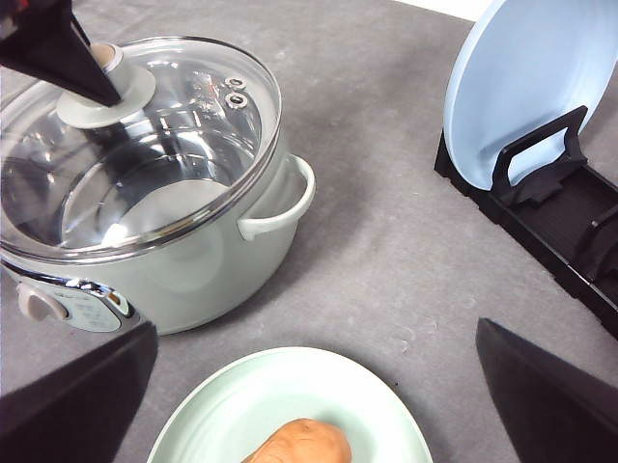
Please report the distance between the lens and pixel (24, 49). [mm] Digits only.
245
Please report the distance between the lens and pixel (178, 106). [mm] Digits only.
423
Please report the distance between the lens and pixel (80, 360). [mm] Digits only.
92
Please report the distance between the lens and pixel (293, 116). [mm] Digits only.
547
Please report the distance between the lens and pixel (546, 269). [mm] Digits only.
401
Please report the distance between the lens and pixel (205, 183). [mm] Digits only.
453
